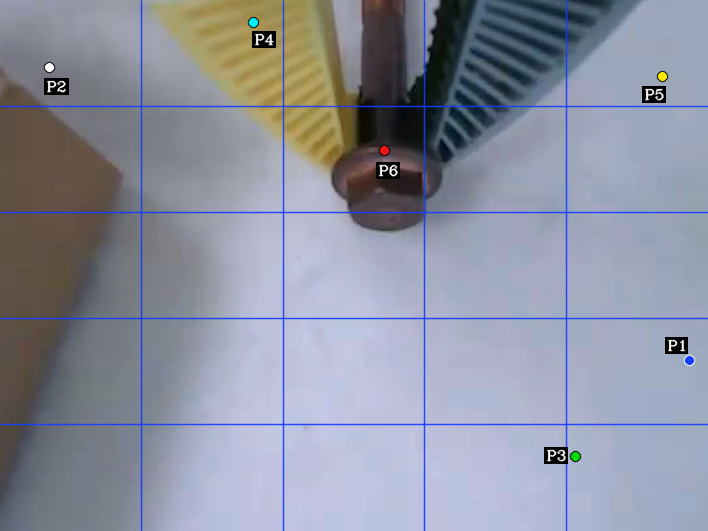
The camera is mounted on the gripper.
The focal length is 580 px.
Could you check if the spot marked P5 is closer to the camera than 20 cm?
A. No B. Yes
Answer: B. Yes
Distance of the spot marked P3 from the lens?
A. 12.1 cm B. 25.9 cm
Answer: A. 12.1 cm
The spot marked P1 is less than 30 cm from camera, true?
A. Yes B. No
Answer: A. Yes
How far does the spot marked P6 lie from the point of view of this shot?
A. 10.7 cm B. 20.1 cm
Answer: A. 10.7 cm
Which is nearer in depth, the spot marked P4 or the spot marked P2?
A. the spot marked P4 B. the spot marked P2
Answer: A. the spot marked P4
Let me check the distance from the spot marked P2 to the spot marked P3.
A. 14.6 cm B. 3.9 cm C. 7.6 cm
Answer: A. 14.6 cm
